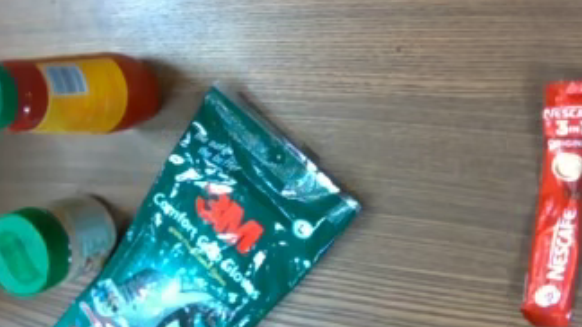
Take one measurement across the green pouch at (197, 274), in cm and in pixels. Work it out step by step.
Actual size ≈ 12.8 cm
Edges: (134, 220), (256, 323)
Size in the image = √((256 - 134)² + (323 - 220)²) = 160 px
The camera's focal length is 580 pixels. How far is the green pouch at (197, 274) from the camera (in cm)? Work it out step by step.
Depth = focal length · actual size / size in the image = 580 · 12.8 / 160 = 46.4 cm
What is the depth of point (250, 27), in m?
0.43
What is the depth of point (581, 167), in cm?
34.1
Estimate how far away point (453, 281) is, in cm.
39.4
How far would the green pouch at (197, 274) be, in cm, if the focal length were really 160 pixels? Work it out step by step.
Depth = focal length · actual size / size in the image = 160 · 12.8 / 160 = 12.8 cm
